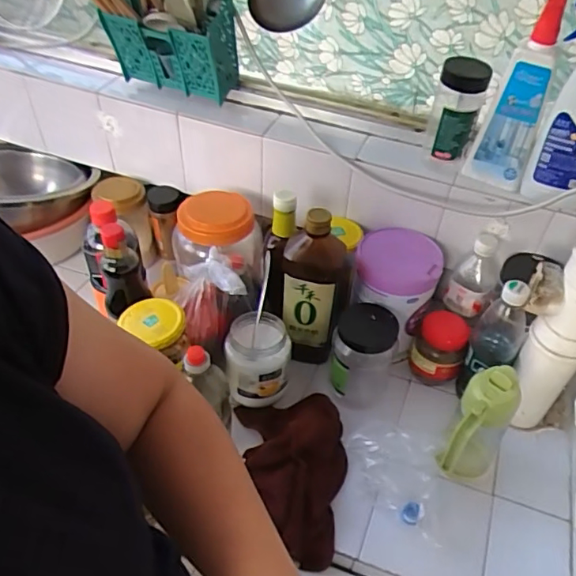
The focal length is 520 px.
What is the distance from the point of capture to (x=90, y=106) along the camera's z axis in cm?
90.0

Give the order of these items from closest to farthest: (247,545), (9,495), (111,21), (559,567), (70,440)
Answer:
(9,495) → (70,440) → (247,545) → (559,567) → (111,21)

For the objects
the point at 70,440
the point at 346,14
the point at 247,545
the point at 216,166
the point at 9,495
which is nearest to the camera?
the point at 9,495

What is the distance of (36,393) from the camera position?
0.260 meters

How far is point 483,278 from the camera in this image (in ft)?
2.585

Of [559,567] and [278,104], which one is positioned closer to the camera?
[559,567]

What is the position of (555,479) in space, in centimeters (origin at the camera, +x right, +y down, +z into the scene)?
(39.4, 28.1, 73.4)

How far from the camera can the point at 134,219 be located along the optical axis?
3.118ft

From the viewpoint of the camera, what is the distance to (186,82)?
0.822 metres

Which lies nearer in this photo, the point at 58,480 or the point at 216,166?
the point at 58,480

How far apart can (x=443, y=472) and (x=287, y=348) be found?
0.273 metres

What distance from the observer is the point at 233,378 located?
0.726m

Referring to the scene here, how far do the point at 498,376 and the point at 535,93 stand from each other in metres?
0.355

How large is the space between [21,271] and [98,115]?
69.7cm

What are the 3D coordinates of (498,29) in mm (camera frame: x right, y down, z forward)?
(273, -334, 682)

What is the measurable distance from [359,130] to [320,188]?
4.40 inches

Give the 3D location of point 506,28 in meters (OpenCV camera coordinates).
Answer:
(0.282, -0.335, 0.678)

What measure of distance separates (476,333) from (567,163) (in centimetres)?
25.9

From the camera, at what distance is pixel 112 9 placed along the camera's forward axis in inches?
30.56

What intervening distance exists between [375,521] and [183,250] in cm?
49.3

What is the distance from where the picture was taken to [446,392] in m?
0.808

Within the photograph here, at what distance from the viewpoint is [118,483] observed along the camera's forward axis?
270 millimetres

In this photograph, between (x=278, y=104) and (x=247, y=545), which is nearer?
(x=247, y=545)
